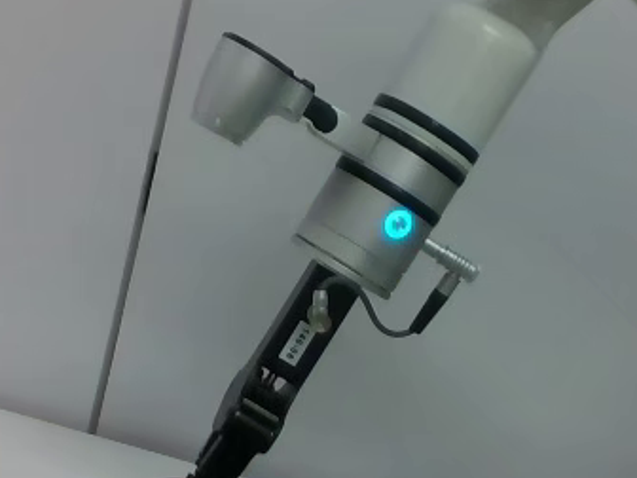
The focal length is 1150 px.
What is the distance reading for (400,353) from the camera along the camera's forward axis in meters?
0.782

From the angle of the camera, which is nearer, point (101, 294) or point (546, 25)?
point (546, 25)

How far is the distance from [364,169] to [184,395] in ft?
1.147

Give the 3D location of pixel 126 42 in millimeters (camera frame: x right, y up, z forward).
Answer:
(-126, 128, 769)

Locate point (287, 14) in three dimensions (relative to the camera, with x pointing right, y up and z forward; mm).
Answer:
(-20, 144, 757)

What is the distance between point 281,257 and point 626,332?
0.768 feet

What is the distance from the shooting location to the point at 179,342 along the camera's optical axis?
2.603 feet

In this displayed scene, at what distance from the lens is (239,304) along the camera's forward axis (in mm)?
787

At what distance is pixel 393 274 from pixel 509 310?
0.290m

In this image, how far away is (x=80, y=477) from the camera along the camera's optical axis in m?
0.715

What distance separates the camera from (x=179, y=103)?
773 millimetres

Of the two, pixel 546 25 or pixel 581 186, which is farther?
pixel 581 186

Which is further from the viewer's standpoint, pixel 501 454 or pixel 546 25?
pixel 501 454

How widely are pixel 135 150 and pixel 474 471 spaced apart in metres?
0.317

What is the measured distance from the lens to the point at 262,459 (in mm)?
796

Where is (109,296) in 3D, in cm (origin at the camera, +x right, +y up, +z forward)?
(-14.5, -4.0, 79.4)

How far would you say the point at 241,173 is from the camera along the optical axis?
0.775 meters

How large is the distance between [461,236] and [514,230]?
35mm

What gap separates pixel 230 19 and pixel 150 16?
0.171ft

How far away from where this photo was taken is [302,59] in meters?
0.761

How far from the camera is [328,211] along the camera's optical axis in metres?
0.501
